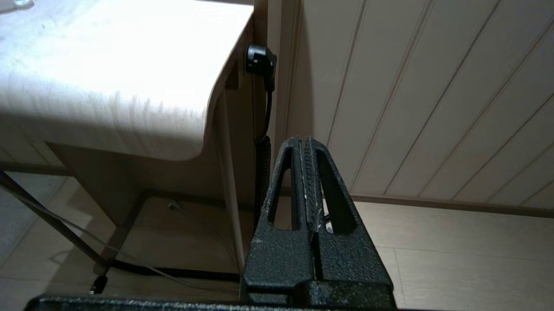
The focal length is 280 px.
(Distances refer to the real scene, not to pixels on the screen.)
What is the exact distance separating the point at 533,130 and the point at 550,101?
86 millimetres

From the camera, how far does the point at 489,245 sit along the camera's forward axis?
887 mm

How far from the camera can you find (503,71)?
0.573 m

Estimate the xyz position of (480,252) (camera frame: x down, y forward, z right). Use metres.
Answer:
(0.310, 0.873, 0.650)

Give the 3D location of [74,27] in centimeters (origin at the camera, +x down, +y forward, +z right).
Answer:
(-13.6, 29.3, -21.3)

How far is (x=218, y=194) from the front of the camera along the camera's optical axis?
38.40 inches

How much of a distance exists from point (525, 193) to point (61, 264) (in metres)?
1.423

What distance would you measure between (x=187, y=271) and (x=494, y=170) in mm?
943

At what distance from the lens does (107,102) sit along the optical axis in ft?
0.759

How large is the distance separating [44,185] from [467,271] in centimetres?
148.9

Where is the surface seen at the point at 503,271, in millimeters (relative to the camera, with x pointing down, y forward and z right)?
(355, 838, 695)

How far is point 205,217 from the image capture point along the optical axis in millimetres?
944

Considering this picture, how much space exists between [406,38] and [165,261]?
879mm

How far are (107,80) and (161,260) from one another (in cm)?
75.9

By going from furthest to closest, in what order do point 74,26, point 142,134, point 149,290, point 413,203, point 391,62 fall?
1. point 413,203
2. point 149,290
3. point 391,62
4. point 74,26
5. point 142,134

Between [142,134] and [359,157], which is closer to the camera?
[142,134]

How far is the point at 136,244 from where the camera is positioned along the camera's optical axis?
0.886 metres

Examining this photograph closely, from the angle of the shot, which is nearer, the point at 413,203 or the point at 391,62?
the point at 391,62

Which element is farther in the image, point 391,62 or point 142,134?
point 391,62

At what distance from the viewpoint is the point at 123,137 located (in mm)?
243

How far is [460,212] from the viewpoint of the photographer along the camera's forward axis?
3.153 feet

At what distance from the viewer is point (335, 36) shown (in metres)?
0.569

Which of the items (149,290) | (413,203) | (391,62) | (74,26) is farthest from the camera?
(413,203)
